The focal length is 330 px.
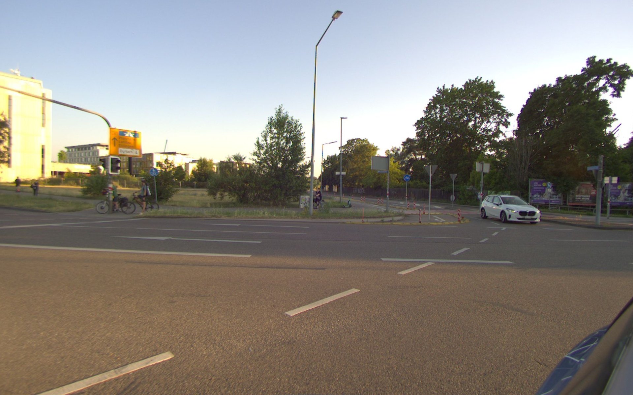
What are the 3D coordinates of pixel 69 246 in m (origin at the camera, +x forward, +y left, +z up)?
(8.16, 6.06, -1.25)

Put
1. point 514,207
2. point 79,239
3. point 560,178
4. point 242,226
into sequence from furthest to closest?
point 560,178 → point 514,207 → point 242,226 → point 79,239

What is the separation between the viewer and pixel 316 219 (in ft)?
55.0

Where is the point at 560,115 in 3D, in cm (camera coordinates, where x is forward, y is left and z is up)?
(3468, -2634, 805)

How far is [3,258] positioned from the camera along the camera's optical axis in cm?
651

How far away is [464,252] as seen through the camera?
8346mm

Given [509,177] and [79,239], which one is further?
[509,177]

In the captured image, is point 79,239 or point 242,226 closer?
point 79,239

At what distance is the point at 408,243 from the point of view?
979 cm

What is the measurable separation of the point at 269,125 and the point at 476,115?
136 ft

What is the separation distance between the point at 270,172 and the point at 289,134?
11.5 ft

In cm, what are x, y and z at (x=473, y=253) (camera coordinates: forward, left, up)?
(824, -405, -145)

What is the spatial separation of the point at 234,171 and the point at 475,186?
38.0m

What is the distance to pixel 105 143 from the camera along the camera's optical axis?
1785 centimetres

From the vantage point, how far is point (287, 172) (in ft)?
83.5

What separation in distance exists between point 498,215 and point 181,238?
18.3 meters

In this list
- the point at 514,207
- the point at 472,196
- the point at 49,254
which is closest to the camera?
the point at 49,254

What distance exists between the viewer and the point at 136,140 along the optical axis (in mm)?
19116

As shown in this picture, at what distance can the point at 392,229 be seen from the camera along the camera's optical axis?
13.3 meters

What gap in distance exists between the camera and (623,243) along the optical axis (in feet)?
35.3

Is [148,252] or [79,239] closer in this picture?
[148,252]

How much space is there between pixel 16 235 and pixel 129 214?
8.51 metres

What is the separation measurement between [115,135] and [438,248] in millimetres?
17733
